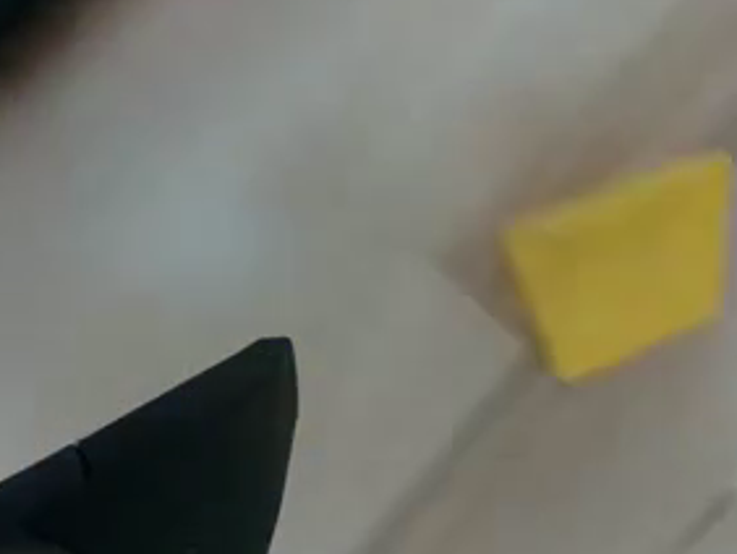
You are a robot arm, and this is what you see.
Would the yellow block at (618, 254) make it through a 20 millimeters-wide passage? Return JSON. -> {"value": false}
